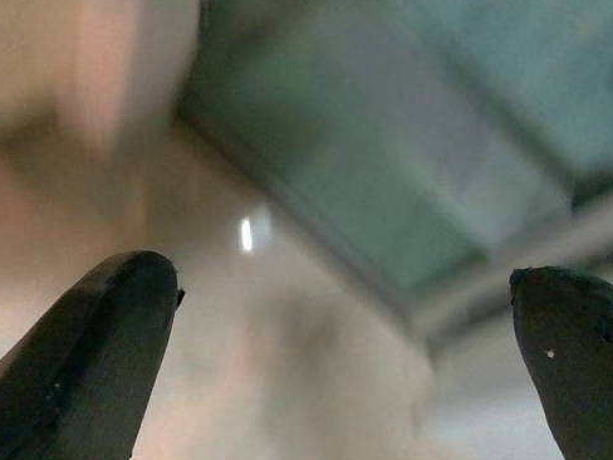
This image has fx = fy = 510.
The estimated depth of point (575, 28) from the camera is 33 inches.
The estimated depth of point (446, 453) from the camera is 36 inches.
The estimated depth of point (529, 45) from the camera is 34 inches.
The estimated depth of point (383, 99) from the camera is 39 inches.
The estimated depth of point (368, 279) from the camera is 40 inches.
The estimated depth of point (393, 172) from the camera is 42 inches.
